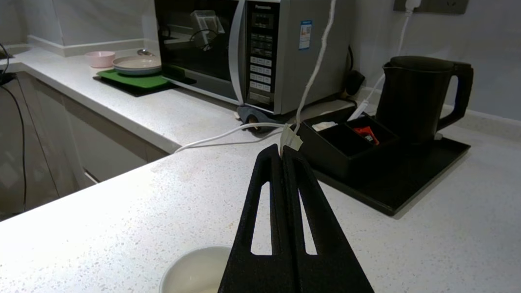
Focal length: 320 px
When you look at this picture and think about how far things are from the camera, which would you say is nearer, the cup or the black tray?
(a) the cup
(b) the black tray
a

Compared to 37 centimeters, is the kettle wider?
(a) No
(b) Yes
a

I want to know how far the kettle is from the cup.
(a) 25.7 centimeters
(b) 54.0 centimeters
b

